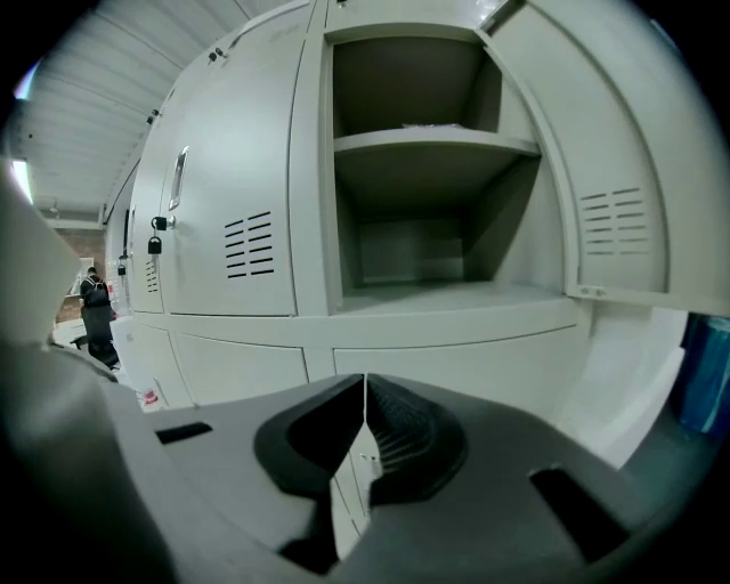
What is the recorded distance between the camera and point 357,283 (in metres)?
0.464

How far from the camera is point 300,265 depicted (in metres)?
0.145

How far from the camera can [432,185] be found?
0.954ft

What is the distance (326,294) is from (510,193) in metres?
0.357

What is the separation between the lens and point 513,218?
0.784 feet

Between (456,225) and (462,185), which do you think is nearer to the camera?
(462,185)

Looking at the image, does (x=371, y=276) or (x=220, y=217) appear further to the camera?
(x=371, y=276)

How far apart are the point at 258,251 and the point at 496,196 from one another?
1.393 feet

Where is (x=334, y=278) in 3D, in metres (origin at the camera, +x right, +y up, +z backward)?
(-0.027, 0.009, -0.155)

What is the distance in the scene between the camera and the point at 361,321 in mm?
143

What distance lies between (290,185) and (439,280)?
1.564ft

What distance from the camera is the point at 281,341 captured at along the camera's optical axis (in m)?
0.158

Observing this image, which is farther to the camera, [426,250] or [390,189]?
[426,250]

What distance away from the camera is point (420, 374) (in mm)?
141

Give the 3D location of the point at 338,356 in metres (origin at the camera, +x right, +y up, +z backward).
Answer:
(-0.024, -0.061, -0.150)

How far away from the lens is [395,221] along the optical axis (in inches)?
20.41

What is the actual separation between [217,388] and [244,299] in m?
0.169
